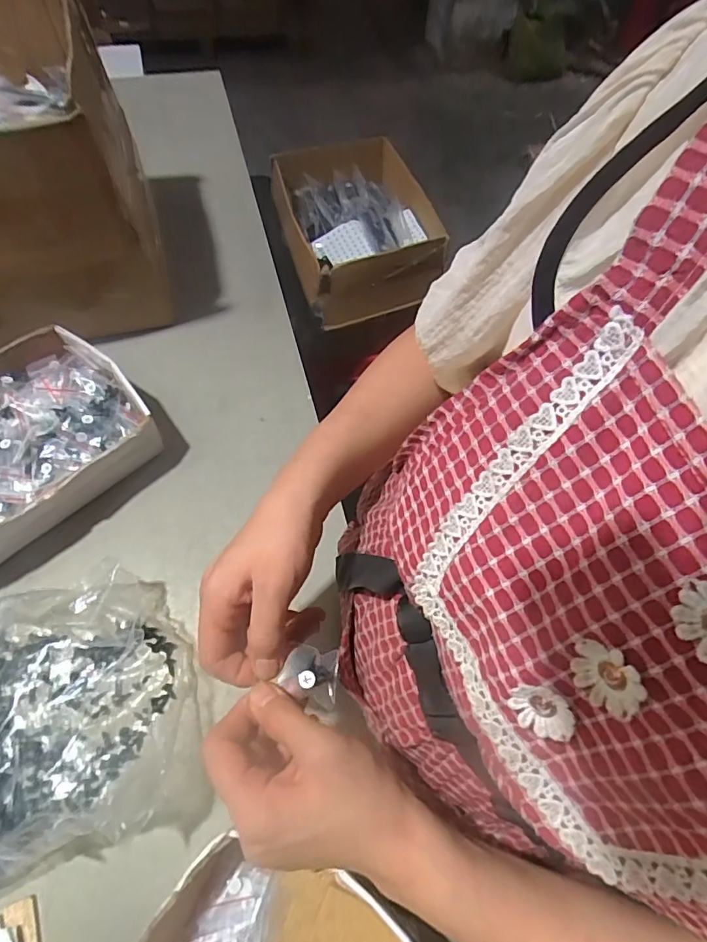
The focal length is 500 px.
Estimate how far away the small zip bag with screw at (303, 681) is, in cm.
32.3
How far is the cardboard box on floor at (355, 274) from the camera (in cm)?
93.2
